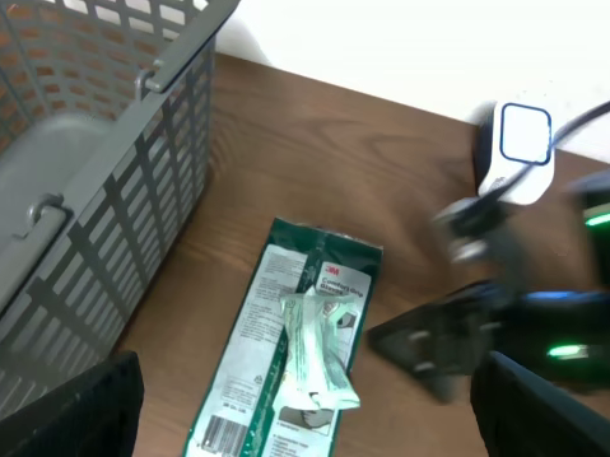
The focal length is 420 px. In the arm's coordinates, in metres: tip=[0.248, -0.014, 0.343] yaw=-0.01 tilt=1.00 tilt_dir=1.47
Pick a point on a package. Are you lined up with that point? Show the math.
Package: at (311, 257)
Going straight down, the gripper lands at: (247, 449)
Gap right in the picture ~ 0.060 m
Gap up in the picture ~ 0.206 m
Picture right, in the arm's axes = (cos(yaw), sin(yaw)) = (cos(-0.01), sin(-0.01)) = (1.000, -0.010)
Picture up, in the arm's axes = (-sin(yaw), cos(yaw)) = (0.010, 1.000)
Move = gap right * picture right + gap up * picture up = 0.060 * (1.000, -0.010) + 0.206 * (0.010, 1.000) = (0.062, 0.205) m
Target = tip + move = (0.248, -0.014) + (0.062, 0.205) = (0.310, 0.191) m
Distance to move = sqrt(0.062**2 + 0.205**2) = 0.214 m
Lined up (within 0.02 m)? 0.214 >= 0.02, so no
